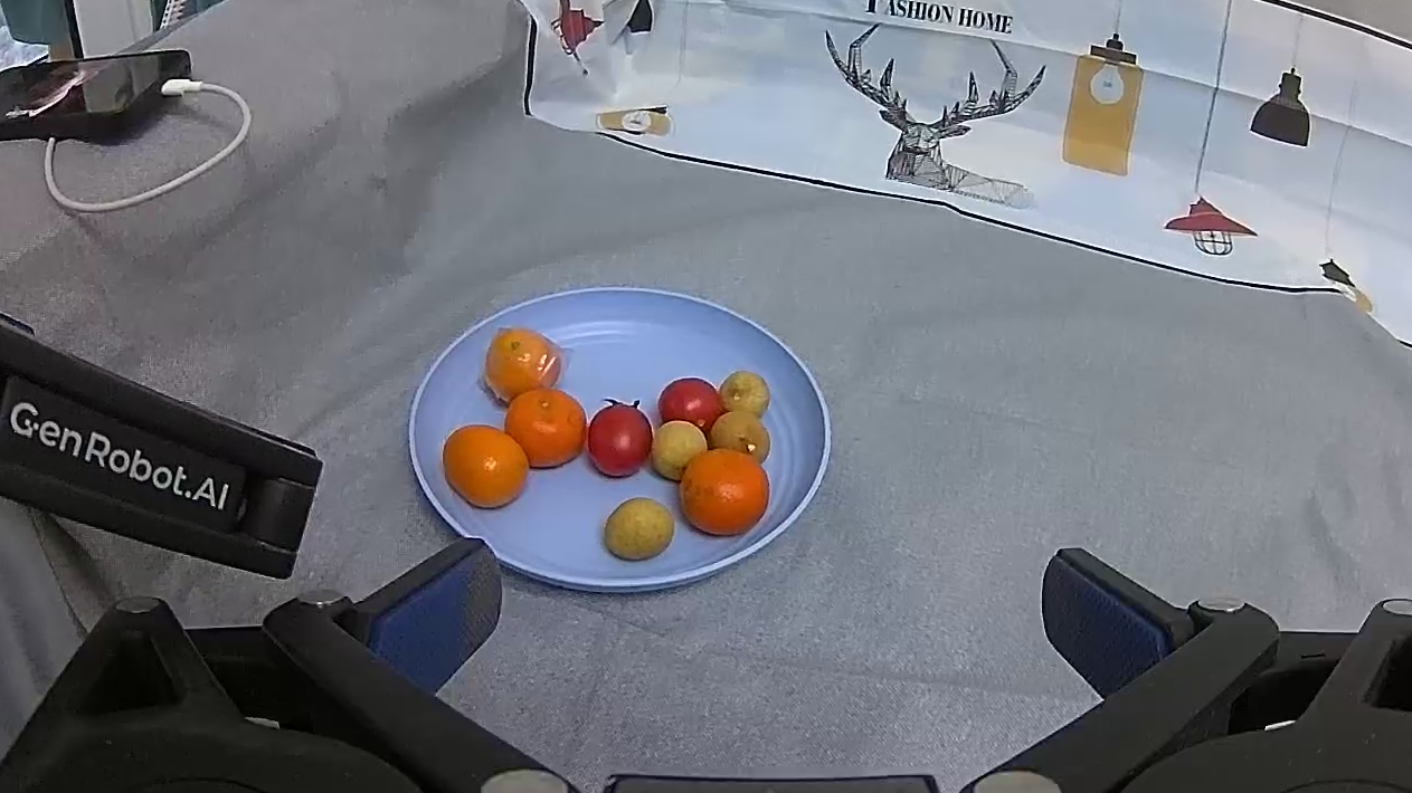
Judging by true size rather than image size, which is smaller: the orange at column 485, row 464 or the blue plate at column 627, row 343? -> the orange
To get the small yellow fruit at column 641, row 524 onto the blue plate at column 627, row 343, is the required image direction down or up? -> up
Hey, how would you shift the small yellow fruit at column 641, row 524 so it ends up where the orange at column 485, row 464 is? Use the camera's left/right, up/down and forward/back. (Unit: centimetres) -> 6.9 cm to the left, 2.3 cm up and 0.4 cm forward
